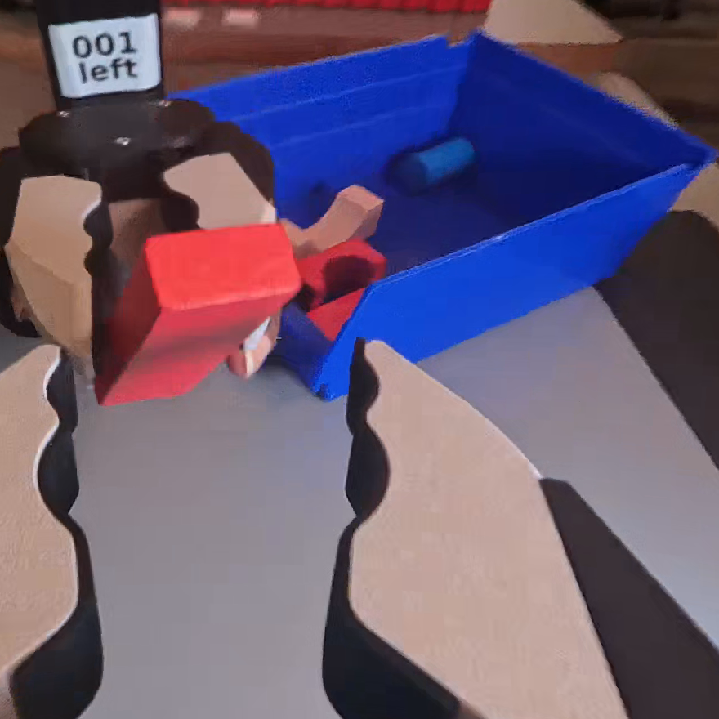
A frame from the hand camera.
**Question:** From where the camera sits, does the red arch-like block seen at (x=343, y=274) lie nearer than the blue bin seen at (x=534, y=235)? Write 1 for yes and 0 for no.
**Answer:** 0

**Question:** From where the camera sits, does the blue cylinder seen at (x=436, y=158) lie nearer than the spot at pixel (x=312, y=30)? Write 1 for yes and 0 for no.
**Answer:** 1

**Question:** From where the camera sits, does the spot at pixel (x=159, y=494) lie nearer than the spot at pixel (x=181, y=308)? Write 1 for yes and 0 for no.
**Answer:** 0

